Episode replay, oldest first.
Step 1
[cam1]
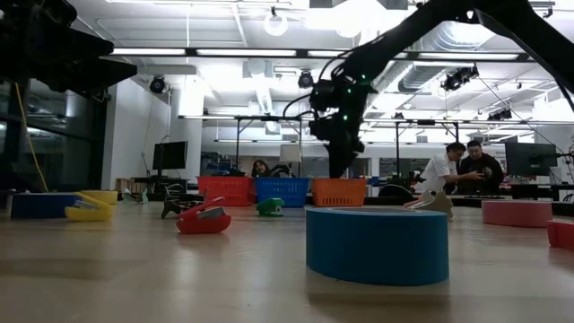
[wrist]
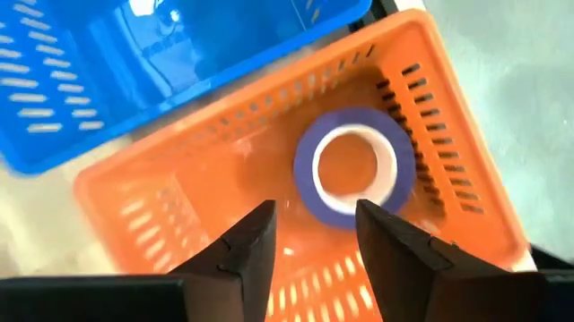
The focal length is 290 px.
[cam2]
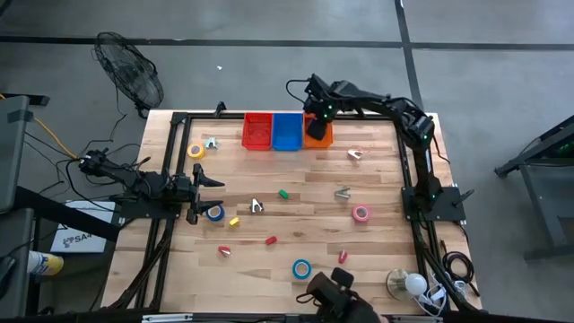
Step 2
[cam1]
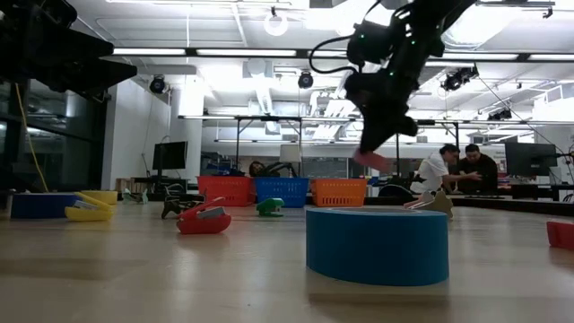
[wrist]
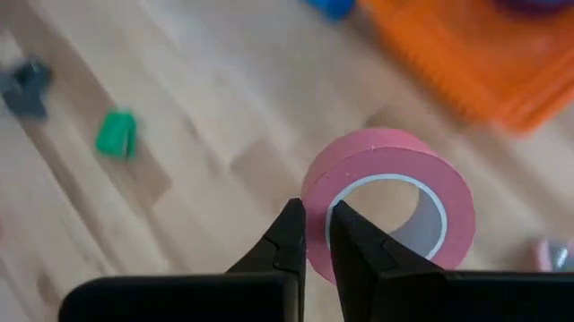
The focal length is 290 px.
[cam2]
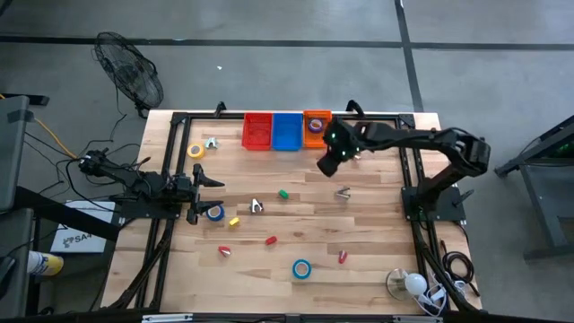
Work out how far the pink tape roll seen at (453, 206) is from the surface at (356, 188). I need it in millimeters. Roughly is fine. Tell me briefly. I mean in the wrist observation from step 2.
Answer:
It comes to 101 mm.
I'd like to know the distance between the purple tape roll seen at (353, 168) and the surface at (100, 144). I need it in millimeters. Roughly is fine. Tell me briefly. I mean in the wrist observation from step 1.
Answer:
About 122 mm.
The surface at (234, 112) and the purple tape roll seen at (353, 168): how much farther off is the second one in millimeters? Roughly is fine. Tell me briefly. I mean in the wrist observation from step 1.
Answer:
Roughly 46 mm farther from the camera.
